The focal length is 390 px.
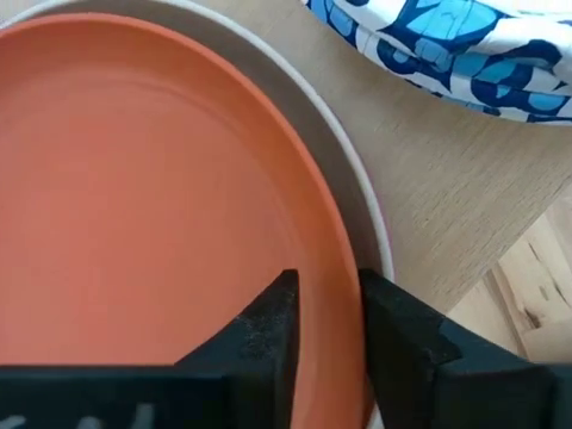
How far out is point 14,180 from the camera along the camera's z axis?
0.483 ft

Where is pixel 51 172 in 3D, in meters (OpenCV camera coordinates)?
(-0.086, -0.016, 0.144)

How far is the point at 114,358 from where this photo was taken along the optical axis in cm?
14.2

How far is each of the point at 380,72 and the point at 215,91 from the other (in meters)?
0.065

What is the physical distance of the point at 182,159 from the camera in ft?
0.423

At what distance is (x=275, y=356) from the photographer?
0.062 m

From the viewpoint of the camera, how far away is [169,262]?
0.135 meters

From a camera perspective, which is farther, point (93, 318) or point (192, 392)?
point (93, 318)

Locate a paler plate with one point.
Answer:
[368, 215]

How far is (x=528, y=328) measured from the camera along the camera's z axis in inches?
10.18

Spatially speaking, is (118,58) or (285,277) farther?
(118,58)

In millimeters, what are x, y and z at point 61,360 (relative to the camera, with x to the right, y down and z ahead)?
(-84, 55, 146)

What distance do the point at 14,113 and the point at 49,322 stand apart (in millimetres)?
79

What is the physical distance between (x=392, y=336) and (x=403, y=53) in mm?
68

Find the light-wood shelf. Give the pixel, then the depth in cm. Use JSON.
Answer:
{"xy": [453, 179], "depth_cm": 13.8}

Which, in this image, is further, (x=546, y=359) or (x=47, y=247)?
(x=546, y=359)

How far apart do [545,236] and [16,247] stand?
11.69 inches

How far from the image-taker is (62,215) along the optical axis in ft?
0.477

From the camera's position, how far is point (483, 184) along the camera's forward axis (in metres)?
0.135
